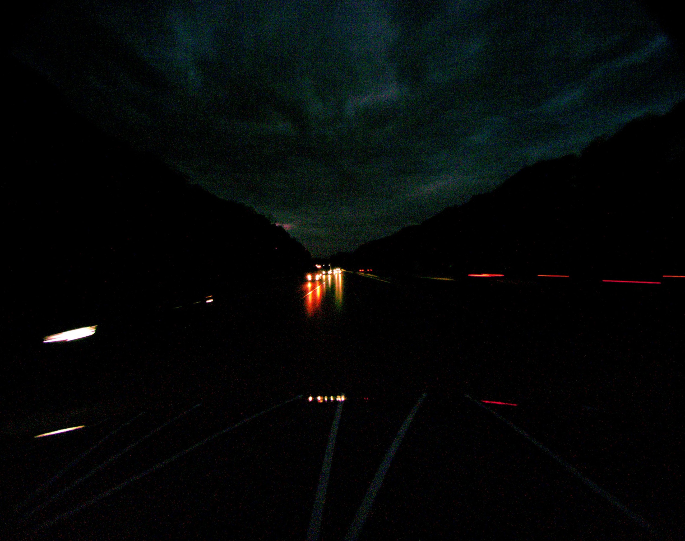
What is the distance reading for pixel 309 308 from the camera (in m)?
10.6

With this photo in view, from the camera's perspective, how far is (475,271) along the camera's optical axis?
43.1 metres

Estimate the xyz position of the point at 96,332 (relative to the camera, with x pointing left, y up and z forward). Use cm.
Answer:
(397, -96, 386)

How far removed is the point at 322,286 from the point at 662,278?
22445mm

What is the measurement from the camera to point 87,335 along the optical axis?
12.4 feet

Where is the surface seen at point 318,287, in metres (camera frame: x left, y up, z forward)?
(2.50, -1.39, 23.41)

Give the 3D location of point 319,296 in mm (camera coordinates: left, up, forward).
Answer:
(1587, -1495, 15360)

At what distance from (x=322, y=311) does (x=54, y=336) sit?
7.13m

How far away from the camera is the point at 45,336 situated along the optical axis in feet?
12.1

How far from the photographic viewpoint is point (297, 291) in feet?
65.1

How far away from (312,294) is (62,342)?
13113mm

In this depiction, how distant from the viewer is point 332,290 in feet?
63.8

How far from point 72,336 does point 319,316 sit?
6.02 metres

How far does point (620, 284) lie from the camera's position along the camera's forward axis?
14290mm

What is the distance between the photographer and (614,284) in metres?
14.6

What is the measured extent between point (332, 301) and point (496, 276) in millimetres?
14968

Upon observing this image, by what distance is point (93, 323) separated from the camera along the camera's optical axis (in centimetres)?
408
